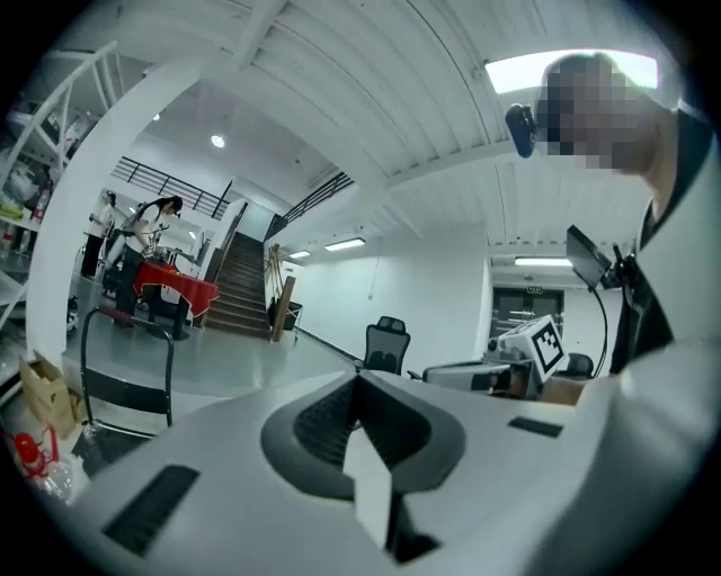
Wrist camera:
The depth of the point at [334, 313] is 391 cm.
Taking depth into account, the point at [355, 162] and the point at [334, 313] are 307 cm apart.
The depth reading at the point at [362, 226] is 325 cm.
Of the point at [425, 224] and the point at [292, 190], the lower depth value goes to the point at [425, 224].
